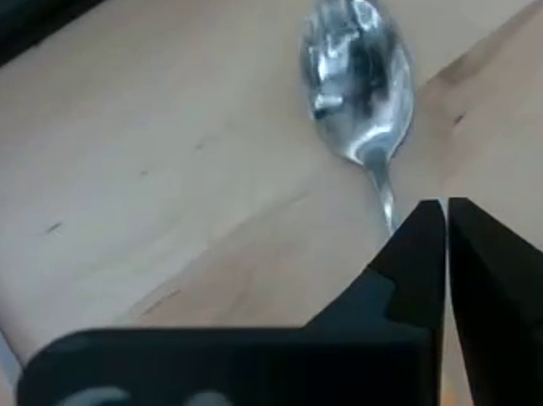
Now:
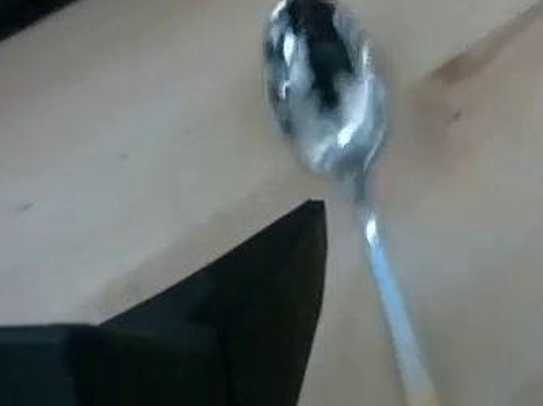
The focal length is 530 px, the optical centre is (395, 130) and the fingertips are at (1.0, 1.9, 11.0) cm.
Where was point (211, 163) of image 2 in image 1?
[237, 169]
